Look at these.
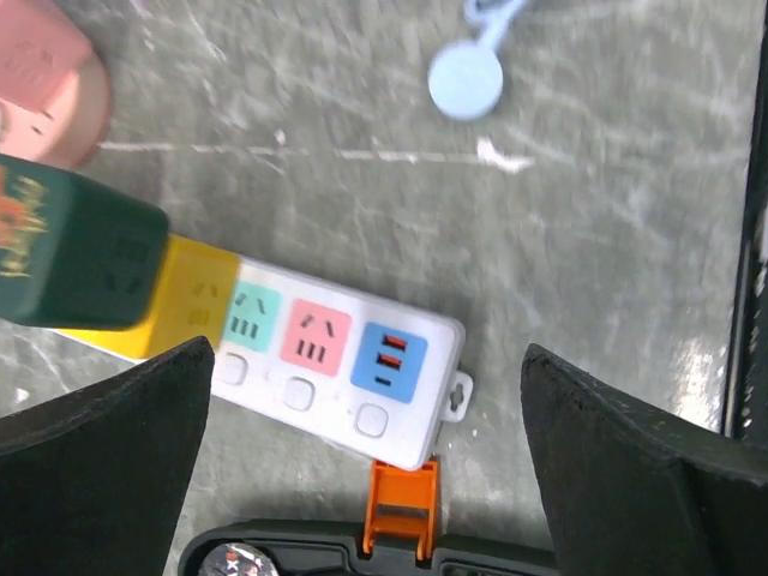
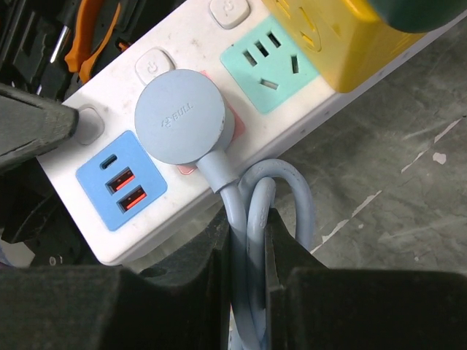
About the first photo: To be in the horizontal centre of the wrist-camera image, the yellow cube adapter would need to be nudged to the right.
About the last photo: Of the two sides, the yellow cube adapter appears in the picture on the right.
